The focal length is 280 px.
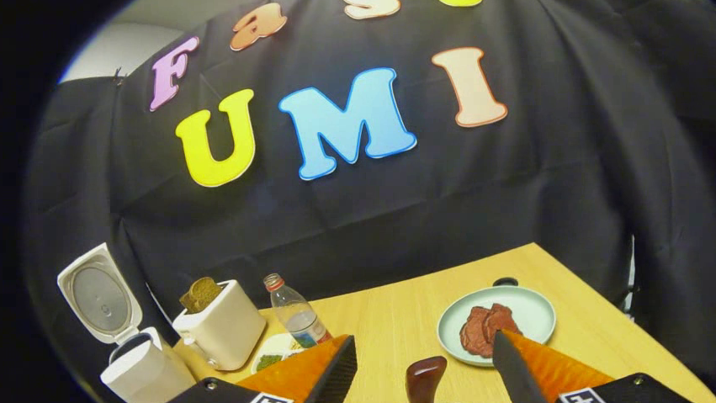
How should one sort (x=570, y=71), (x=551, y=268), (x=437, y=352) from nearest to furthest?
1. (x=437, y=352)
2. (x=551, y=268)
3. (x=570, y=71)

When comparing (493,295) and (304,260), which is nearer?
(493,295)

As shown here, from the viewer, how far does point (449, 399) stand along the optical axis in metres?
0.27

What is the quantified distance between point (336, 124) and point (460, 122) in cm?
36.3

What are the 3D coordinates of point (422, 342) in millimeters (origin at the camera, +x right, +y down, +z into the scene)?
(105, 289, 418)

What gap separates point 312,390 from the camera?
8.1 centimetres

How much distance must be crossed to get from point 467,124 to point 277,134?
57.4cm

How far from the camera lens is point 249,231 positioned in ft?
2.82

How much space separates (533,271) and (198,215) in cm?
105.3

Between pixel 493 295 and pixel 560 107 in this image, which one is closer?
pixel 493 295

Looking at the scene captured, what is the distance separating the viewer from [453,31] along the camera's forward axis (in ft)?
2.23

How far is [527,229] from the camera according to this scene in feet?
2.32

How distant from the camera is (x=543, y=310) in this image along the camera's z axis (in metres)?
0.34

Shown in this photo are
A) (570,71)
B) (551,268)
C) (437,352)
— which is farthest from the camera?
(570,71)

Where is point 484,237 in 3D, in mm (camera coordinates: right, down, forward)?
(373, 121, 738)

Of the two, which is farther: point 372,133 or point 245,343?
point 372,133

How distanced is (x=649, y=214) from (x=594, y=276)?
311mm

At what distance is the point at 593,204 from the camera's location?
582 millimetres

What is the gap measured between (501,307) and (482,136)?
0.55m

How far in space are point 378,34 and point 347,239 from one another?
2.462 feet

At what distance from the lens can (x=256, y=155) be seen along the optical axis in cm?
82.0

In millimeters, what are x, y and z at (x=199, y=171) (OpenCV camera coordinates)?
(-567, -130, 829)

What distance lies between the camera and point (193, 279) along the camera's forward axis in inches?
35.79
